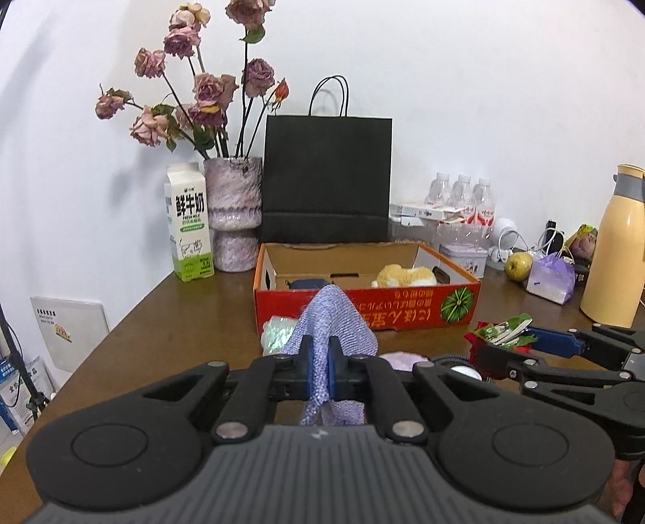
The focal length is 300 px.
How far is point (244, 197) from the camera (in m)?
0.565
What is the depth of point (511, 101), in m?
0.598
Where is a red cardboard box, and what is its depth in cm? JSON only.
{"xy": [350, 266], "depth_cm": 60.5}
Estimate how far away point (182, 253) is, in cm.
54.5
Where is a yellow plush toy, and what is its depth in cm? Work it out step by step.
Position in the image: (393, 275)
Edges: (377, 276), (434, 276)
Apparent size = 434 - 377 = 57 px
True size: about 9.7 cm
Distance = focal length * true size / apparent size = 300 * 9.7 / 57 = 51.1 cm
